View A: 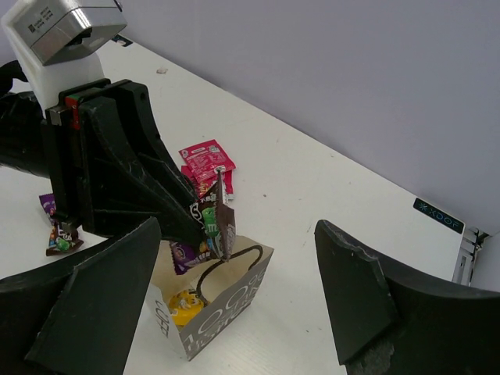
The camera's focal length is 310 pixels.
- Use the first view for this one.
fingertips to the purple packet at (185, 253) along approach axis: 3.6 cm
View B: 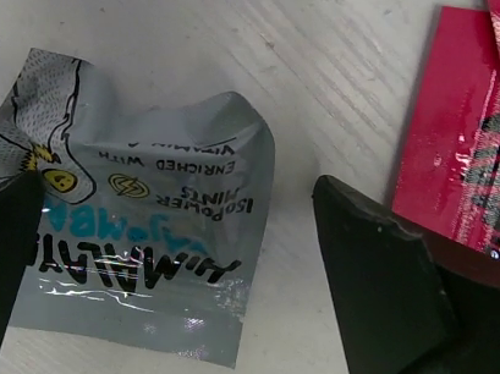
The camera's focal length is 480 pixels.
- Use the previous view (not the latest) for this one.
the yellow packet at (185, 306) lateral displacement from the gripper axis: 5.7 cm left
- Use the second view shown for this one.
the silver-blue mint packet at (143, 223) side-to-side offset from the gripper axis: 1.0 cm left
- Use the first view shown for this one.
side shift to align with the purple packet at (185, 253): 4.6 cm left
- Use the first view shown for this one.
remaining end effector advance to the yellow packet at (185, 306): 1.9 cm
